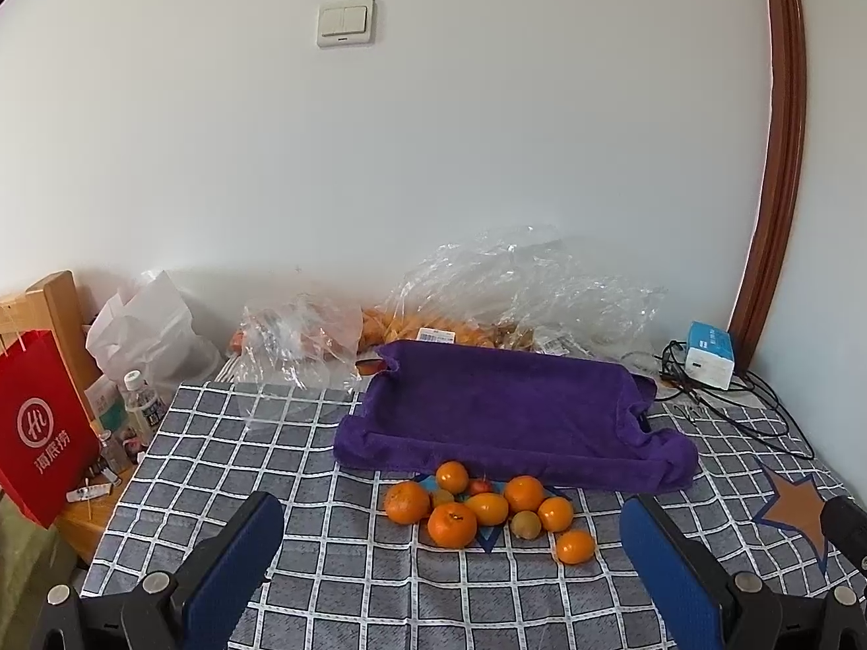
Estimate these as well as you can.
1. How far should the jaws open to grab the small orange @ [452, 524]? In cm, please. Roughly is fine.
The real-world width of the small orange @ [452, 524] is close to 4 cm.
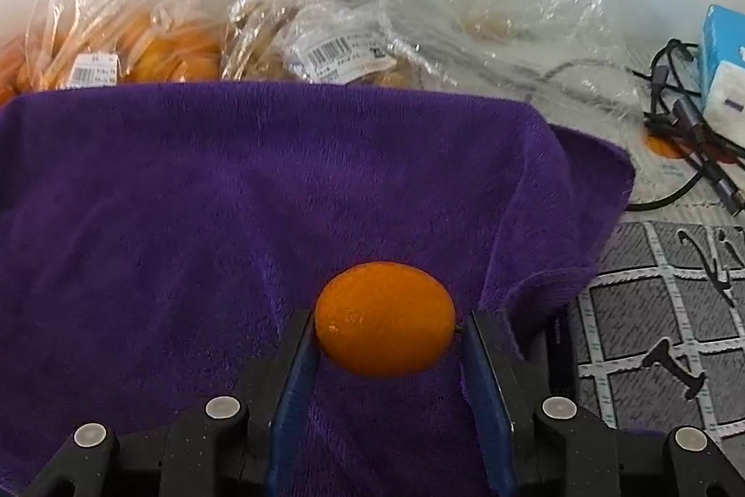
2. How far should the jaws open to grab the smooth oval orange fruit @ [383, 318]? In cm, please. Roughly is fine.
The real-world width of the smooth oval orange fruit @ [383, 318] is close to 3 cm.
